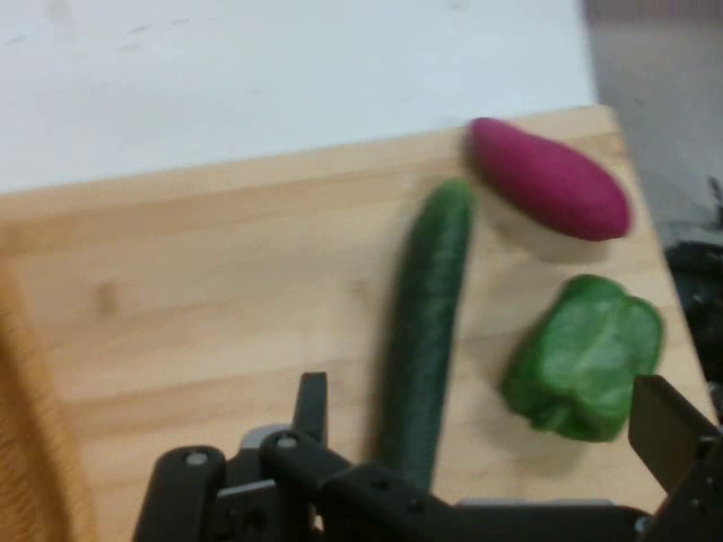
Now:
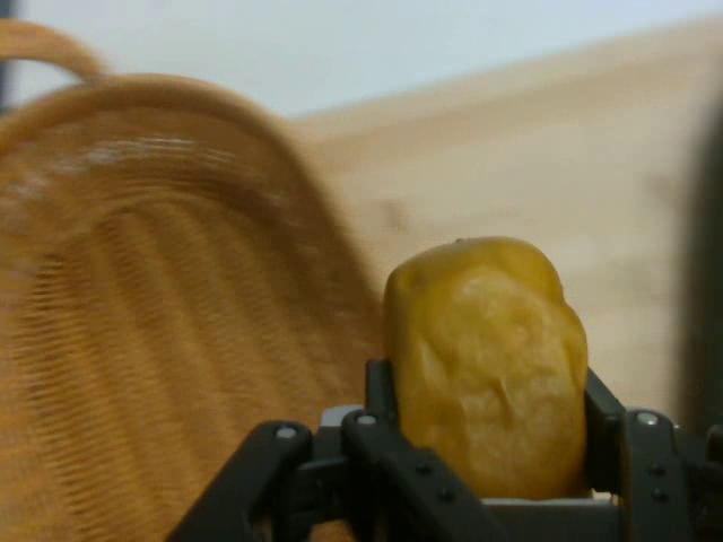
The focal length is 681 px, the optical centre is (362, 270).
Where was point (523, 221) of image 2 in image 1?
[233, 314]
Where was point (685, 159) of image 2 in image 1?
[388, 267]
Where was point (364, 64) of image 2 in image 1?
[102, 145]
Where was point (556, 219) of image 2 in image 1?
[264, 314]
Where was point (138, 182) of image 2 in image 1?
out of view
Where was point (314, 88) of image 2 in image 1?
[47, 163]
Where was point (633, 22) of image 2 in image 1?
[361, 134]
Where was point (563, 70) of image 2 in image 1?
[291, 172]
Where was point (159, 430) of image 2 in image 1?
out of view
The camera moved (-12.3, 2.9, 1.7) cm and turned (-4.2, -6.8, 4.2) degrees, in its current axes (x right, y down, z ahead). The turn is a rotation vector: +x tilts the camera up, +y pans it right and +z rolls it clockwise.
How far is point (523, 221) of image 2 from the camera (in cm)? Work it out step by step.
In image 1: (233, 314)
Lens distortion: small
With the camera's turn undone = (233, 314) rotated by (4.2, 6.8, -4.2) degrees = (317, 270)
Shift in x = 317 − 523 = -206 px
Pixels from centre = 317 − 362 = -45 px
Depth = (focal length × move right − pixels from centre × move ahead) ÷ shift = (681 × (-12.3) − (-45) × 1.7) ÷ (-206) = (-8376.3 − (-76.5)) ÷ (-206) = -8299.8 ÷ (-206) = 40.3 cm
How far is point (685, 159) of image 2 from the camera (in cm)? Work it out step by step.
In image 1: (388, 267)
Lens distortion: small
With the camera's turn undone = (388, 267) rotated by (4.2, 6.8, -4.2) degrees = (468, 212)
Shift in x = 468 − 685 = -217 px
Pixels from centre = 468 − 362 = 106 px
Depth = (focal length × move right − pixels from centre × move ahead) ÷ shift = (681 × (-12.3) − 106 × 1.7) ÷ (-217) = (-8376.3 − 180.2) ÷ (-217) = -8556.5 ÷ (-217) = 39.4 cm
